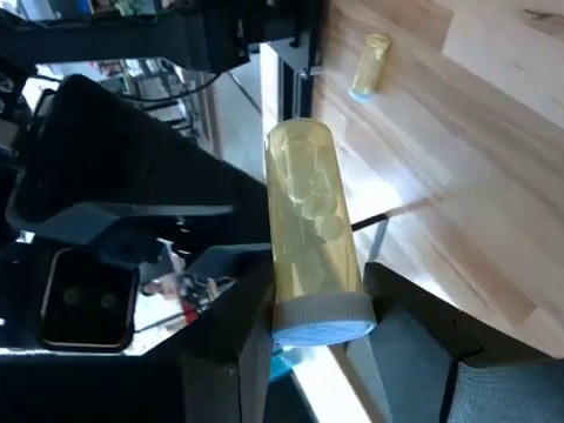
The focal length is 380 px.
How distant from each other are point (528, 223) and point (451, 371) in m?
0.268

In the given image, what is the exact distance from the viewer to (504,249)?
0.306m

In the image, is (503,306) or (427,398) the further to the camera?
(503,306)

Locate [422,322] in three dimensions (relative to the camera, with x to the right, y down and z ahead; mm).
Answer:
(26, 21, 69)

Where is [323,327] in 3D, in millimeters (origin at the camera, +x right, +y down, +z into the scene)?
(10, 26, 86)

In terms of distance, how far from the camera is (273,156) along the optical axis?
125 mm

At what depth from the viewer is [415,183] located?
0.387 m

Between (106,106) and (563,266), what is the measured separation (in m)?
0.299

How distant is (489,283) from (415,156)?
5.36 inches

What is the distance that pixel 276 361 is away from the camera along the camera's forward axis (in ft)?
1.549

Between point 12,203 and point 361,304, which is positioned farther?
point 12,203

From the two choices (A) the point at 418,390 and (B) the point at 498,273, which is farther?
(B) the point at 498,273

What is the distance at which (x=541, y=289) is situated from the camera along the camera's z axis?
28.4 centimetres

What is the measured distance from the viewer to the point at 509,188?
0.928 feet

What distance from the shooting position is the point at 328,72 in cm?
47.6

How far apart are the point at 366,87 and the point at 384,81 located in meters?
0.021

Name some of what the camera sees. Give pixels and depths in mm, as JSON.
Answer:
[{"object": "yellow medicine bottle", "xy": [313, 223], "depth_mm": 103}]

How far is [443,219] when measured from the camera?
0.363m
